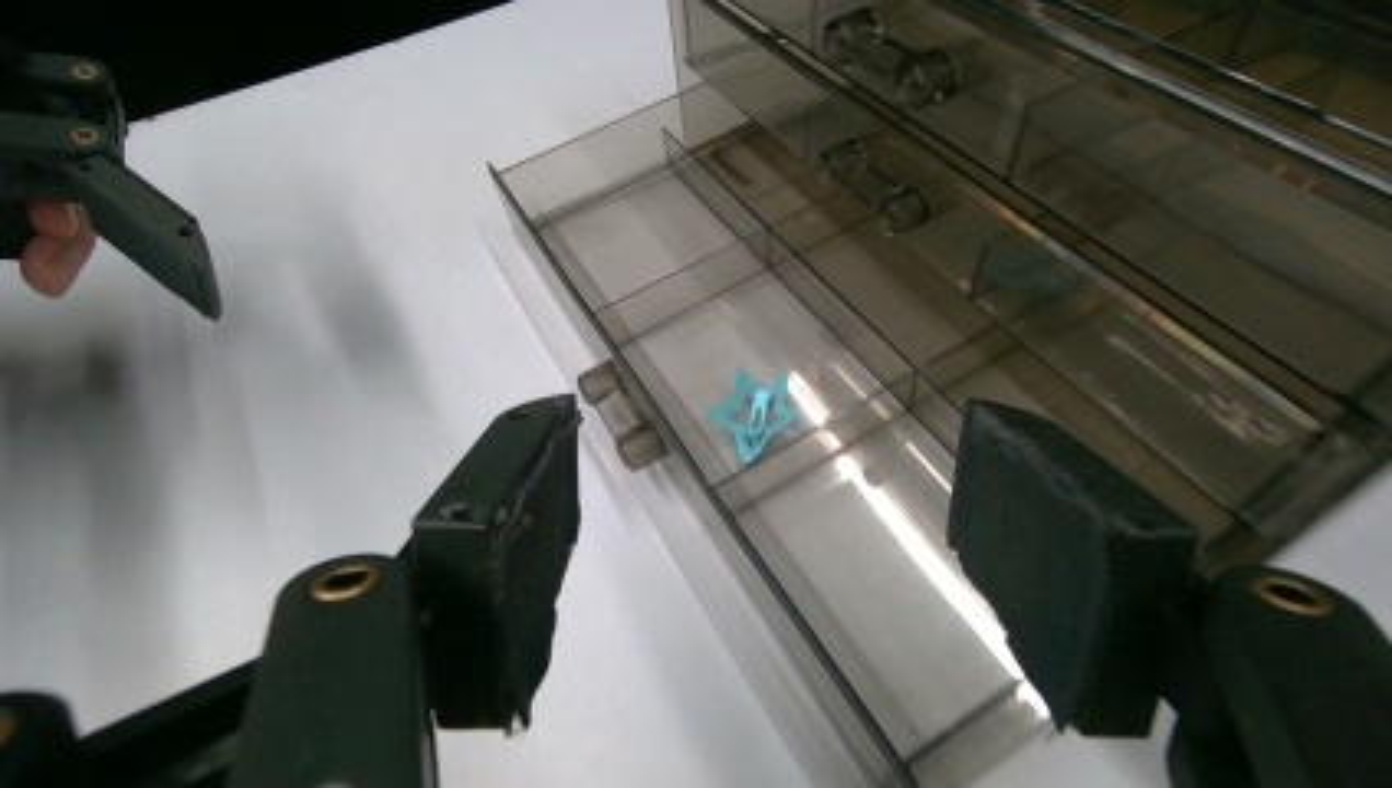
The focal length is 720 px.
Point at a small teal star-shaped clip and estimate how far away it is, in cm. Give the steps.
Pixel: (756, 415)
Edge pixels: (737, 390), (779, 432)
Size in pixels = sqrt((779 - 737)^2 + (432 - 390)^2) = 59 px
Actual size ≈ 1.8 cm
Depth = focal length * actual size / size in pixels = 720 * 1.8 / 59 = 22.0 cm
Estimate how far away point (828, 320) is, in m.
0.228
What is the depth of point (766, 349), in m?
0.224
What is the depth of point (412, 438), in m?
0.220
